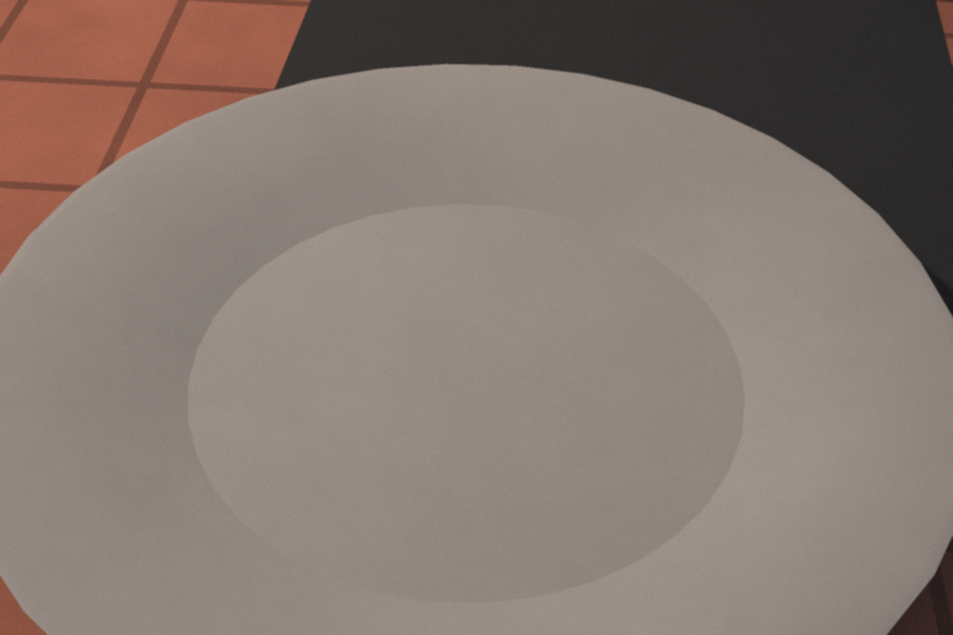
Query: Is the plate near (471, 375) more in the foreground than pixel (474, 47)? (Y/N)
Result: Y
Query: For the log: distance between pixel (208, 534) and the plate near (471, 375)? [m]
Result: 0.08 meters
Query: Looking at this photo, what's the depth of pixel (360, 124)? [m]
Result: 0.41 meters
Query: Estimate depth: pixel (208, 534). [m]
Result: 0.31 meters
Query: How far is pixel (286, 140) from where the picture was taken? [m]
Result: 0.41 meters
